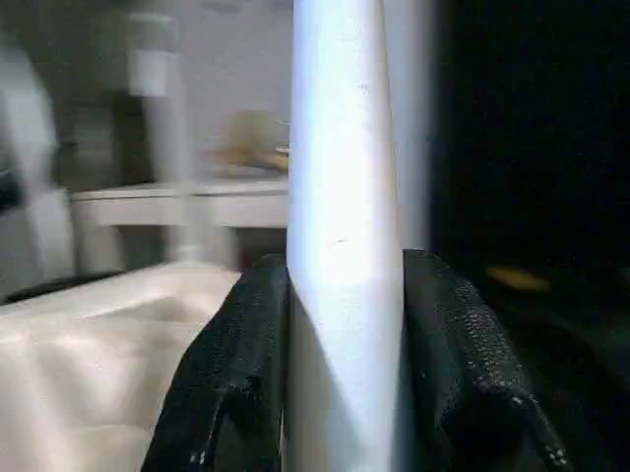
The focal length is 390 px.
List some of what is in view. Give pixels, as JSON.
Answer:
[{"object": "white leg", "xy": [345, 197]}]

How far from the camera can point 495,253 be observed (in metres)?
0.675

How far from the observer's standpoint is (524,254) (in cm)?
66.0
